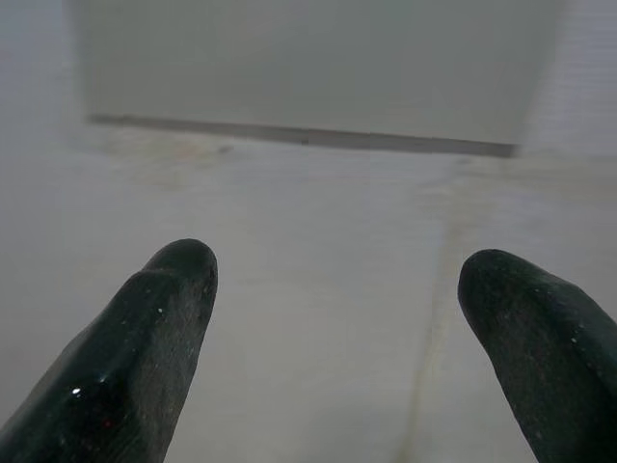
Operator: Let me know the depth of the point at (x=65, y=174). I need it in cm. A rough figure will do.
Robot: 29 cm
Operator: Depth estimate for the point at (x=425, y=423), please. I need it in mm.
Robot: 423 mm
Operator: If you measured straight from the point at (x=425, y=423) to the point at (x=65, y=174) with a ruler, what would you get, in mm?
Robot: 414 mm
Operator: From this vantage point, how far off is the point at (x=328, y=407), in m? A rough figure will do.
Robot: 0.41 m
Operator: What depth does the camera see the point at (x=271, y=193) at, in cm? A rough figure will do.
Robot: 30 cm
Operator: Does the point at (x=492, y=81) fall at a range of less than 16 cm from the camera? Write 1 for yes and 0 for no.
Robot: 0
